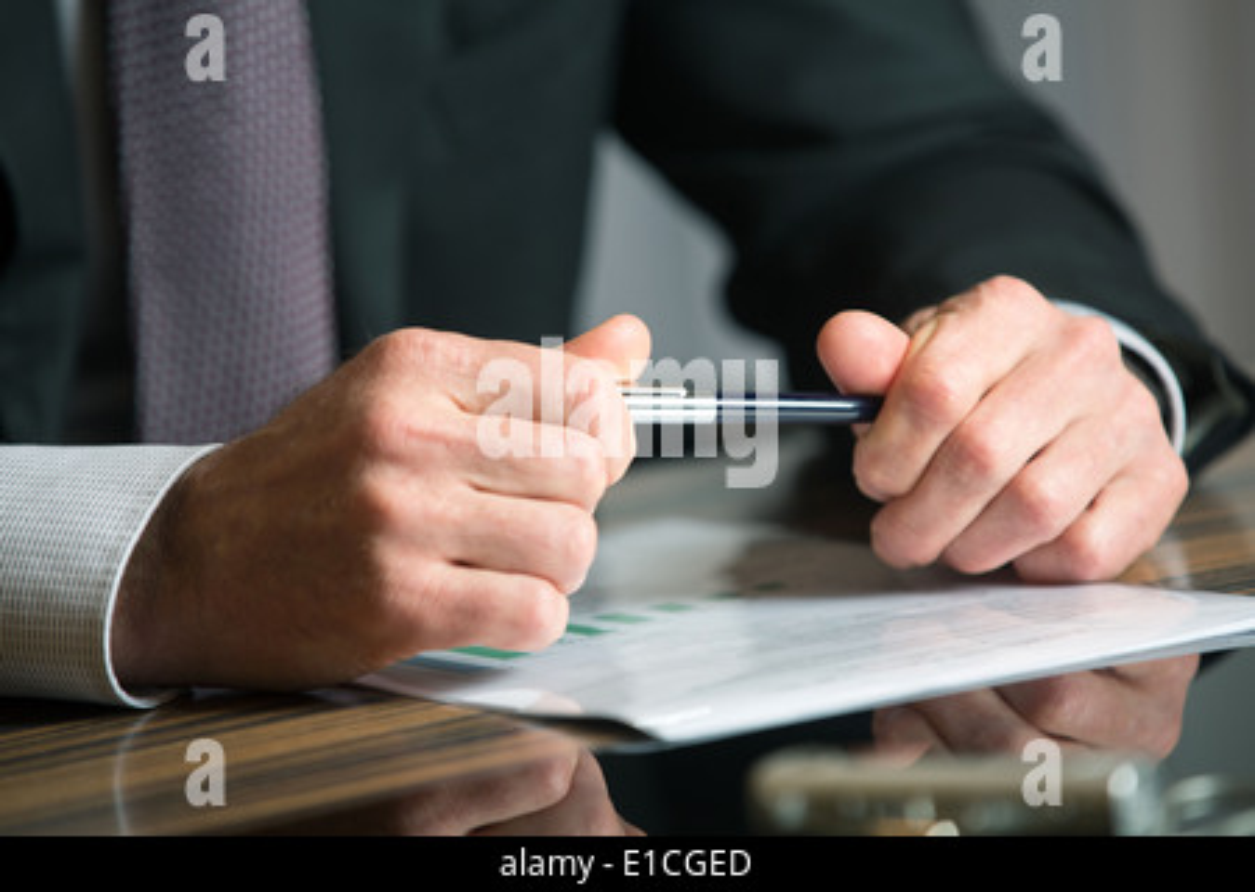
Estimate the distance between the camera and the black pen. Roughly is fine.
52 centimeters.
